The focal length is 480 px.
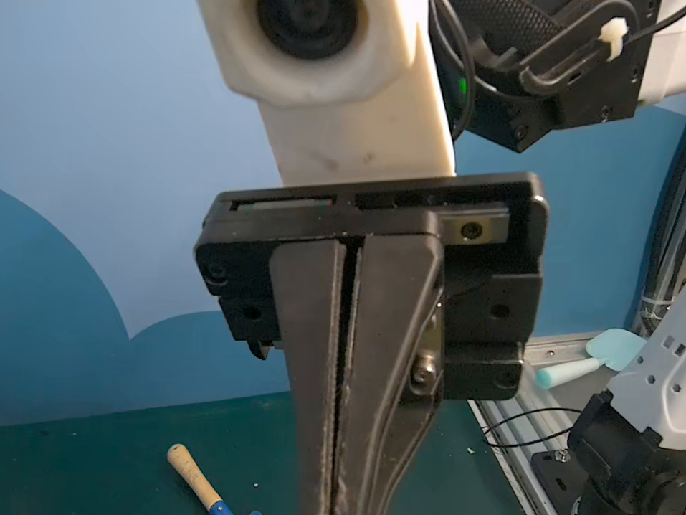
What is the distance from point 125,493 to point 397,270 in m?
0.511

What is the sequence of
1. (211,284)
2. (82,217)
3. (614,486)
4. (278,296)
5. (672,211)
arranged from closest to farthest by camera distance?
1. (278,296)
2. (211,284)
3. (614,486)
4. (82,217)
5. (672,211)

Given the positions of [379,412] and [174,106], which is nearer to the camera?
[379,412]

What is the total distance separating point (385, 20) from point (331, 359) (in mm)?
66

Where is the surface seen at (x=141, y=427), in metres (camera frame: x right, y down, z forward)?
(-0.256, 0.202, 0.584)

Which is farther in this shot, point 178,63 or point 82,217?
point 82,217

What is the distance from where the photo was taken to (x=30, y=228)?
1.757 feet

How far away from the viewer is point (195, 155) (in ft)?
1.775

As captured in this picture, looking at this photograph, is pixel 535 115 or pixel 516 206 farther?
pixel 535 115

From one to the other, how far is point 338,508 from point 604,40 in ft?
0.698

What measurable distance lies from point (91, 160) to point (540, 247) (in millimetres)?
508

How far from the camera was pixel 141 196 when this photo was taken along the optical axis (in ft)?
1.785

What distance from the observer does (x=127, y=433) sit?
0.574 meters

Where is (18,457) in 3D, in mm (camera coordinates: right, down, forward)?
(-389, 223, 543)

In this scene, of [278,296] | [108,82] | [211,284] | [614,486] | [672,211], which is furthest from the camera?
[672,211]

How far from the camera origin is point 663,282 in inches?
27.75

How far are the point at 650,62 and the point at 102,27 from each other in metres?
0.460

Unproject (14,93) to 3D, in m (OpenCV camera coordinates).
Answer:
(-0.322, -0.145, 0.490)

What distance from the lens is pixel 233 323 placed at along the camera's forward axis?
0.523ft

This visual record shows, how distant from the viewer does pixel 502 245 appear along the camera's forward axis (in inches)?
5.57

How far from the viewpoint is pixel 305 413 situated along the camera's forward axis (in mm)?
107

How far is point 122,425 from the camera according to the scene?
58.4 cm

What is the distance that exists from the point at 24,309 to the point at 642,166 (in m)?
0.790
